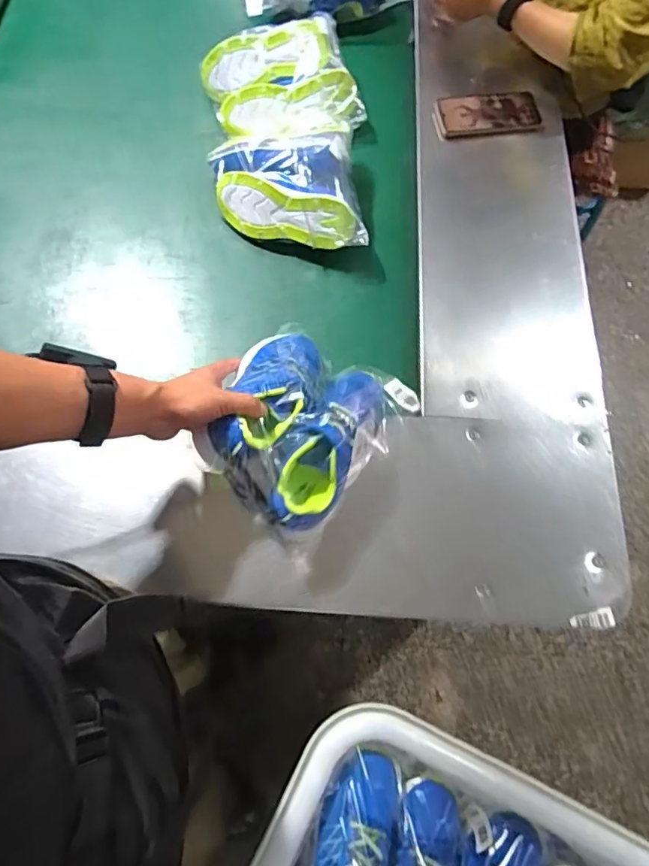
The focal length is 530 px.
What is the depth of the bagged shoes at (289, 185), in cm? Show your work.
Endpoints: (214, 192), (356, 192)
Real span ≈ 21.7 cm
Apparent span = 356 - 214 = 142 px
Depth = focal length · real span / apparent span = 530 · 21.7 / 142 = 81.0 cm
